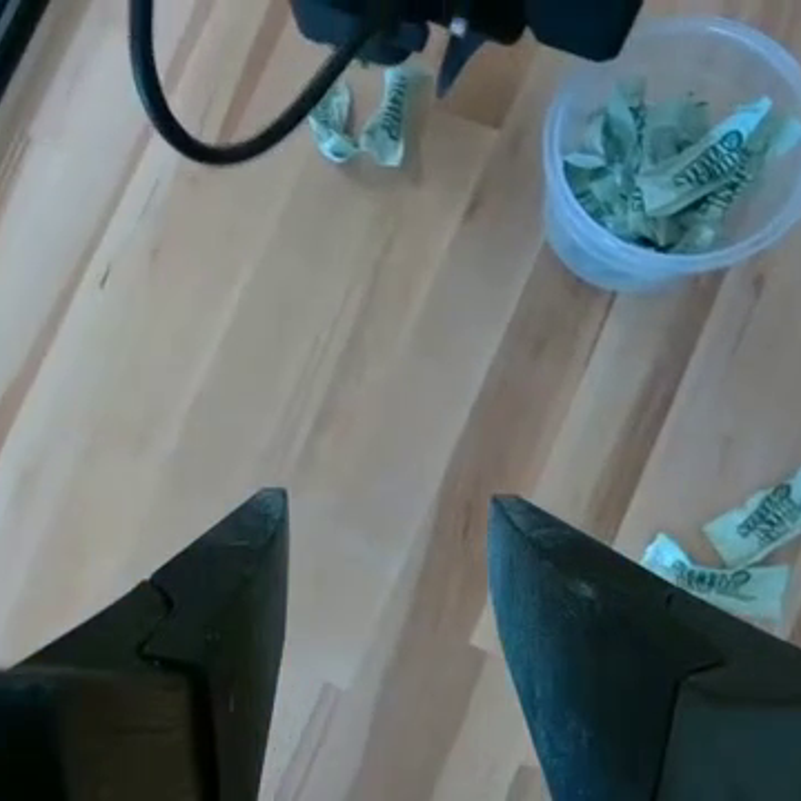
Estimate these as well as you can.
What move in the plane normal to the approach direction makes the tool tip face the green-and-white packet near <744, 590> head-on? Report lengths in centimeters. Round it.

right: 18 centimeters, then down: 14 centimeters

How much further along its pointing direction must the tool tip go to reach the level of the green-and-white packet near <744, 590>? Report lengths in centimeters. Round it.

approx. 19 centimeters

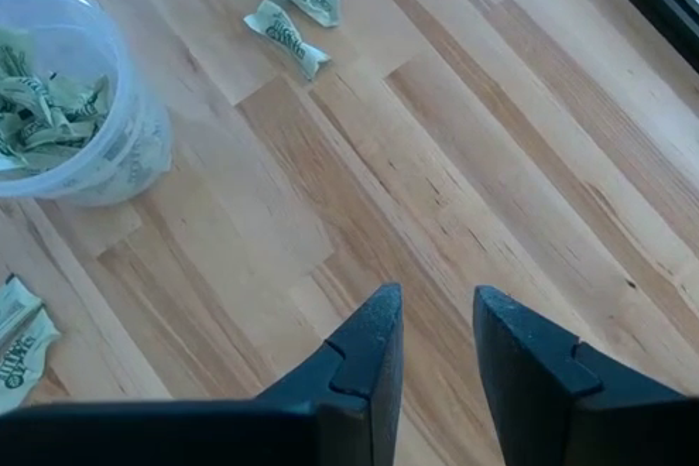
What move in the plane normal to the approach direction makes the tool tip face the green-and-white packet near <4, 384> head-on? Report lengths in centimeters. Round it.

left: 24 centimeters, then down: 12 centimeters

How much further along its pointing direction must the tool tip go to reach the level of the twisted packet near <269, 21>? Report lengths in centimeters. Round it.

approx. 24 centimeters

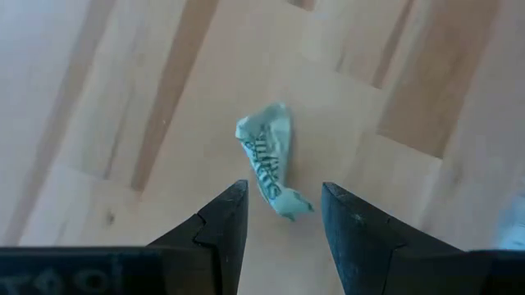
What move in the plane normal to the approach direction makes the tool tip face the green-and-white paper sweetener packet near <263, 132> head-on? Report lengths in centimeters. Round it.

left: 1 centimeter, then up: 2 centimeters

